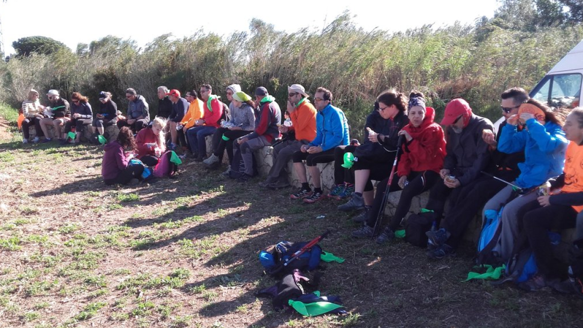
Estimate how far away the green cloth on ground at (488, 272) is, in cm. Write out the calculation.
Edge pixels: (467, 273), (504, 272)
True span ≈ 30.2 cm
Span in the image = √((504 − 467)² + (273 − 272)²) = 37 px
Focal length ≈ 520 px
Distance = focal length × true span ÷ span in the image = 520 × 30.2 ÷ 37 = 424.4 cm
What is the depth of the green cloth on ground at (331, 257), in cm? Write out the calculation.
Edge pixels: (320, 255), (344, 261)
True span ≈ 23.8 cm
Span in the image = √((344 − 320)² + (261 − 255)²) = 25 px
Distance = focal length × true span ÷ span in the image = 520 × 23.8 ÷ 25 = 495.0 cm
